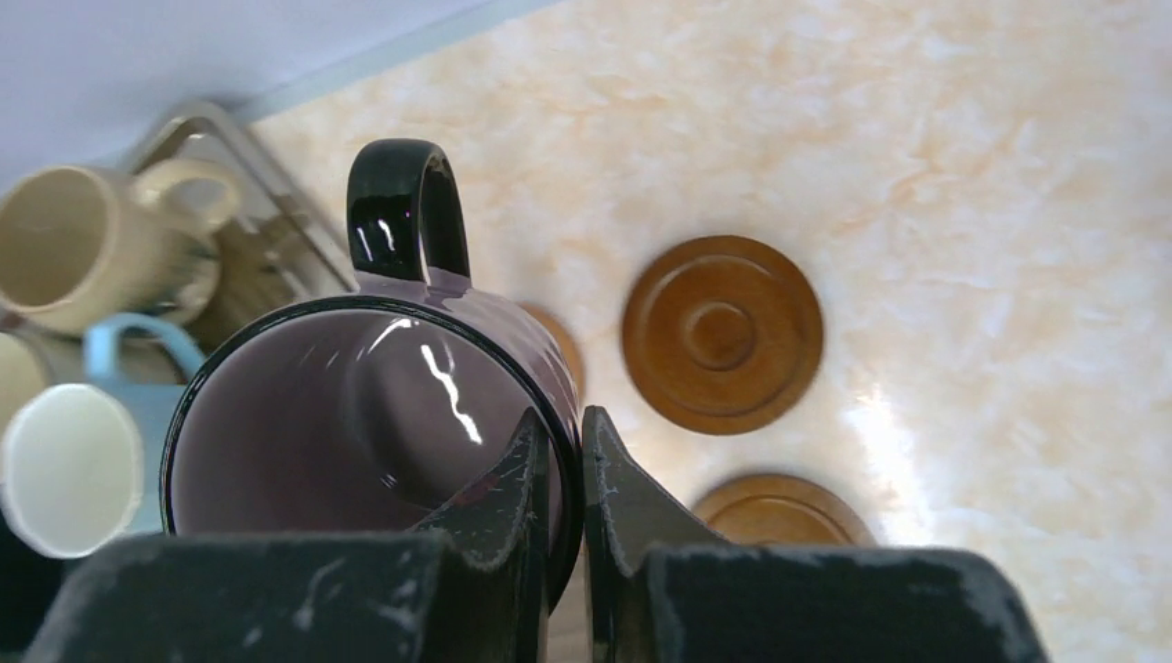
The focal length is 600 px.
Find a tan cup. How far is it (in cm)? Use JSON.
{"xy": [108, 252], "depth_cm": 31.5}
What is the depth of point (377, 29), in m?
0.374
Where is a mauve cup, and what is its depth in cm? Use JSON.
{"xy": [360, 399], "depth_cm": 15.6}
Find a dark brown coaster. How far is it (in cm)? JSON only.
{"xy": [722, 318], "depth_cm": 33.0}
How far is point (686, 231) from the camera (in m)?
0.344
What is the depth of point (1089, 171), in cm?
30.4
